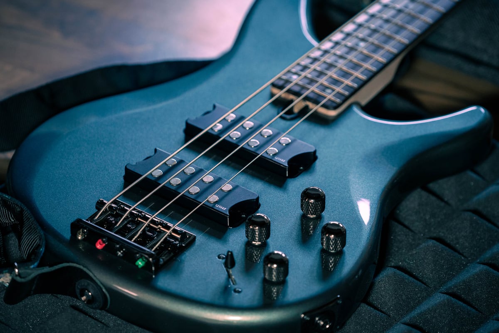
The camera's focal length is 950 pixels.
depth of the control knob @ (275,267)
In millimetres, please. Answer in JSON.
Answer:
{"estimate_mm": 634}
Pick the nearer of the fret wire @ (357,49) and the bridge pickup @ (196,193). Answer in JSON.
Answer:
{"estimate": "bridge pickup"}
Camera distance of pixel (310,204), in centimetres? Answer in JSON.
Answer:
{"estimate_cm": 68.9}
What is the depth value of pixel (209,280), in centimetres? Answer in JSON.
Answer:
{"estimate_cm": 64.7}
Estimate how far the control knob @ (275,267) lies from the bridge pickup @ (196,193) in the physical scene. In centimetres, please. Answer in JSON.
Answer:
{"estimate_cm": 10.7}
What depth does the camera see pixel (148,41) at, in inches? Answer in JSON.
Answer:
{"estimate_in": 42.5}
